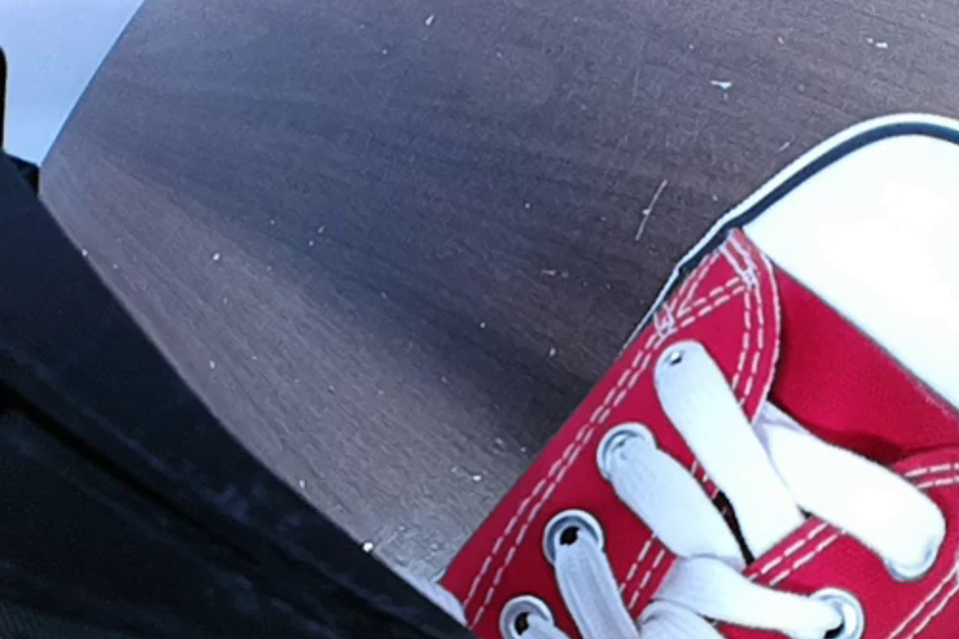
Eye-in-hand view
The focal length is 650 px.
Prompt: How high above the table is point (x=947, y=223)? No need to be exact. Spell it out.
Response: Five centimetres.

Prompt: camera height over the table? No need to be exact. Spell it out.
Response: Fourteen centimetres.

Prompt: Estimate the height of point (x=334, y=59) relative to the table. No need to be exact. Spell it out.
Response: Zero centimetres.

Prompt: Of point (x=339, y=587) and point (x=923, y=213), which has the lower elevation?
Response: Point (x=923, y=213).

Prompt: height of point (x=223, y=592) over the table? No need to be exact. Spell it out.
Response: Eleven centimetres.

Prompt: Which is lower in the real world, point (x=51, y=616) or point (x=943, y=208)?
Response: Point (x=943, y=208).

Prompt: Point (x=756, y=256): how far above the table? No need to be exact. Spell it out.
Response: Four centimetres.

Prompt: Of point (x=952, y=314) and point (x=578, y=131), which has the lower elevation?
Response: Point (x=578, y=131).

